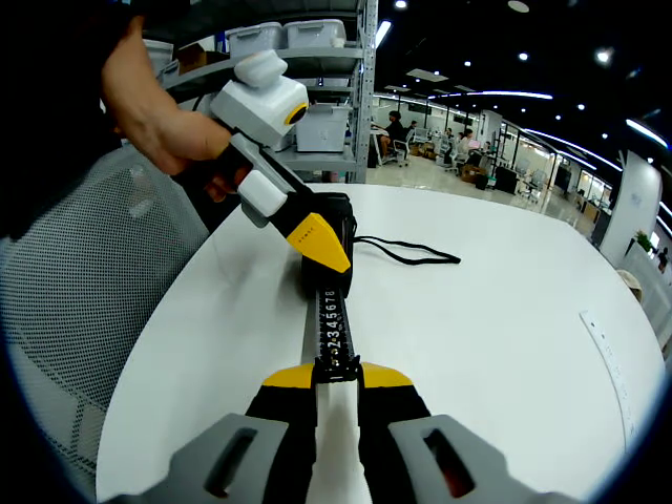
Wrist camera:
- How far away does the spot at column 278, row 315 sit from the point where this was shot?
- 7.6 inches
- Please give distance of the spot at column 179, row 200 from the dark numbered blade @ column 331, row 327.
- 11.9 inches
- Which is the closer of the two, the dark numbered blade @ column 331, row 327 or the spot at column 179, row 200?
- the dark numbered blade @ column 331, row 327
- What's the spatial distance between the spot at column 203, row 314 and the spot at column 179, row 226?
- 6.8 inches
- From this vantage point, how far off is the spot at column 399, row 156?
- 164.6 inches
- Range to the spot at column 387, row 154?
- 165.5 inches
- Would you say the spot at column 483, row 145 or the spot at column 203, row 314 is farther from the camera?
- the spot at column 483, row 145
